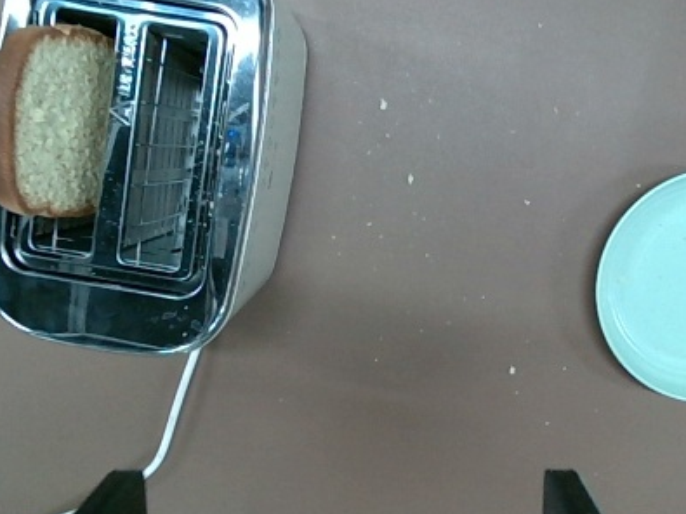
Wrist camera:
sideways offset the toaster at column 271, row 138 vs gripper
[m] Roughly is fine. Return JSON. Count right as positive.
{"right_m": -0.06}
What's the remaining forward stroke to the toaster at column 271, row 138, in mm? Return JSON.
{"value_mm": 267}
